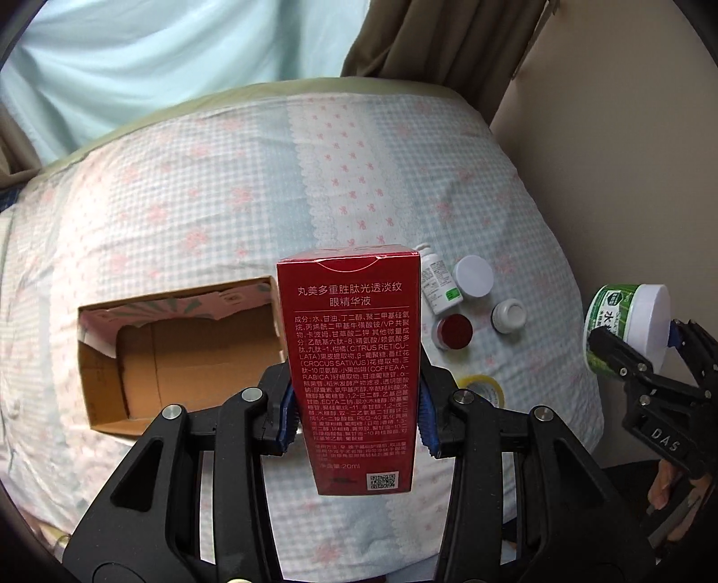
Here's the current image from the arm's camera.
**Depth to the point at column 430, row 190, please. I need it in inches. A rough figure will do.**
19 inches

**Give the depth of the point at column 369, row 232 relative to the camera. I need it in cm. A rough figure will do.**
44 centimeters

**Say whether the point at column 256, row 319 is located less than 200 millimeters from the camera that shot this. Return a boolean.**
False

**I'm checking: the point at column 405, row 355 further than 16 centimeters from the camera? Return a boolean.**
False

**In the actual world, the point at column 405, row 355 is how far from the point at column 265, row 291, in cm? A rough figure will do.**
28 centimeters

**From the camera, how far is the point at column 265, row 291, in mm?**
324 millimeters

